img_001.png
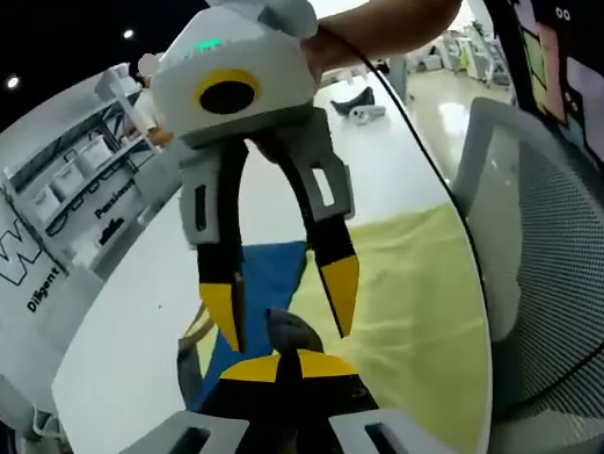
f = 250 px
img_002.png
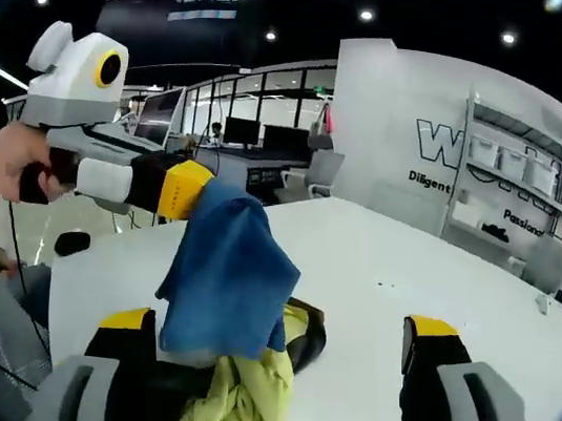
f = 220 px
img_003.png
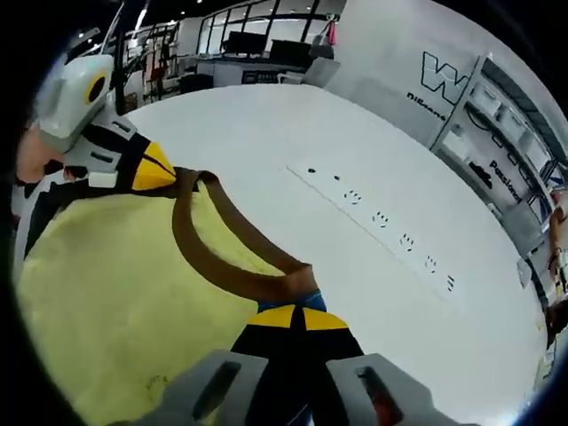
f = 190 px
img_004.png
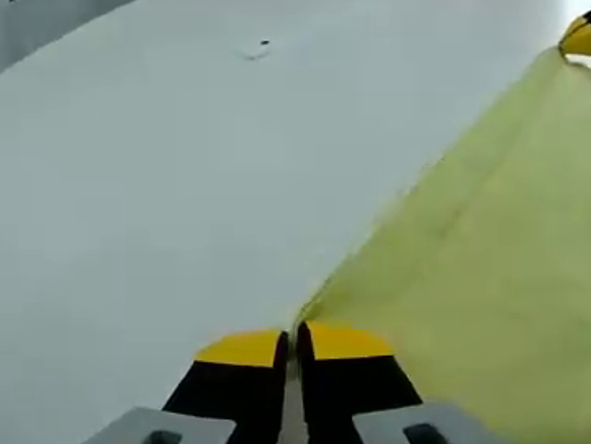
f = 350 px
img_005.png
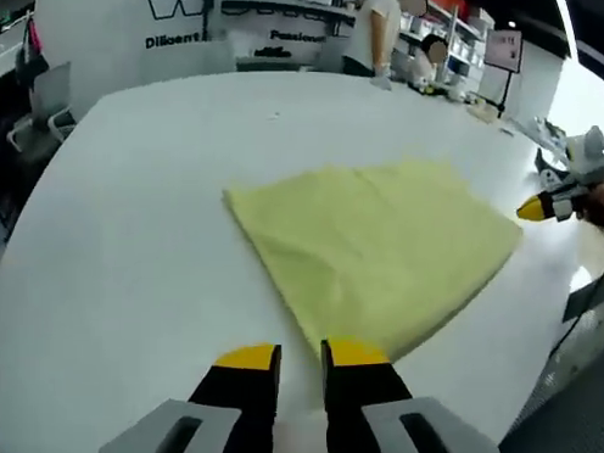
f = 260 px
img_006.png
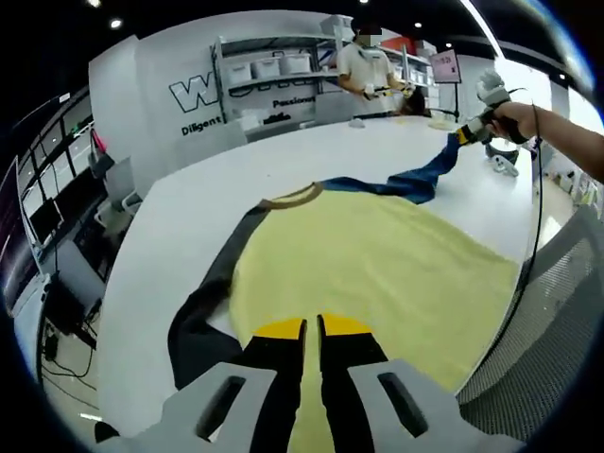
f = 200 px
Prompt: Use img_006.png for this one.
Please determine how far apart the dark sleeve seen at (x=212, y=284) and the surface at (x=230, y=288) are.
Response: 0.029 m

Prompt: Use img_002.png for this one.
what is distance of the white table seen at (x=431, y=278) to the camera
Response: 0.477 m

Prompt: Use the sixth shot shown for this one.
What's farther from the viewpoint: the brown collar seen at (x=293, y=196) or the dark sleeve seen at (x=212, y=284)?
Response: The brown collar

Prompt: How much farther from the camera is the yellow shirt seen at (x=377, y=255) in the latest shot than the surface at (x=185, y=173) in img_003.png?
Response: 0.084 m

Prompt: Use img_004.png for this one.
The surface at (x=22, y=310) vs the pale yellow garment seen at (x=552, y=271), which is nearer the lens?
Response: The pale yellow garment seen at (x=552, y=271)

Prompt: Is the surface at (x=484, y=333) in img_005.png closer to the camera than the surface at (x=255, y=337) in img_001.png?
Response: Yes

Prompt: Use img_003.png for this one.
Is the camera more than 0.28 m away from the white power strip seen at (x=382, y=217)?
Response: No

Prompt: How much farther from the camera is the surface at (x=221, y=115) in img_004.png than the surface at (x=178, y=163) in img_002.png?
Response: 0.117 m

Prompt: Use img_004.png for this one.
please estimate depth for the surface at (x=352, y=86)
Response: 0.242 m

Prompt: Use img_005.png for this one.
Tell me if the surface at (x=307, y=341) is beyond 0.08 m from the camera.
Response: Yes

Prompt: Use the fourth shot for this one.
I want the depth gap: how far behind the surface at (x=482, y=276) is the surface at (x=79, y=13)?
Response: 0.548 m

